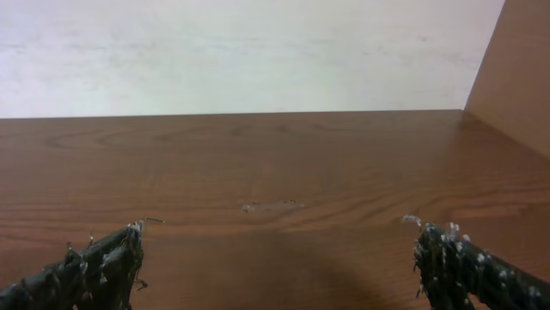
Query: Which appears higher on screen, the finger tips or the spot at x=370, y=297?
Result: the finger tips
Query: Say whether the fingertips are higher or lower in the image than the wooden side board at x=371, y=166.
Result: lower
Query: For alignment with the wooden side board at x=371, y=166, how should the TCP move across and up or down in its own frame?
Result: 0.161 meters right / 0.138 meters down
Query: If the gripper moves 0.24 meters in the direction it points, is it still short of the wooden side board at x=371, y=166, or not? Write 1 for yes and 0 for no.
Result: 1
